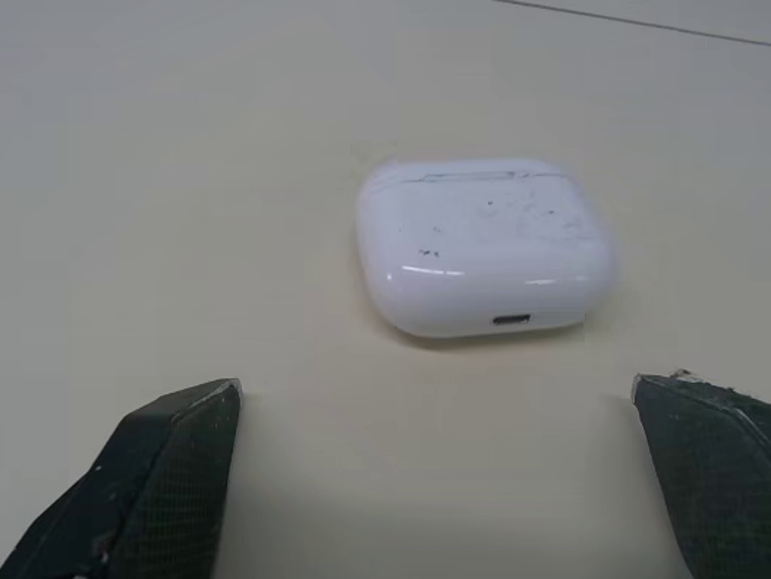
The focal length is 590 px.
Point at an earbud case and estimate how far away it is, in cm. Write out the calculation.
Location: (485, 246)
Endpoints: (360, 253), (610, 242)
Size in the image = √((610 - 360)² + (253 - 242)²) = 250 px
Real size ≈ 4.8 cm
Depth = focal length · real size / size in the image = 590 · 4.8 / 250 = 11.3 cm
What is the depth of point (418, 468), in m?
0.10
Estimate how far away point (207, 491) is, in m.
0.08
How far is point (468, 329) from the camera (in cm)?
11.0
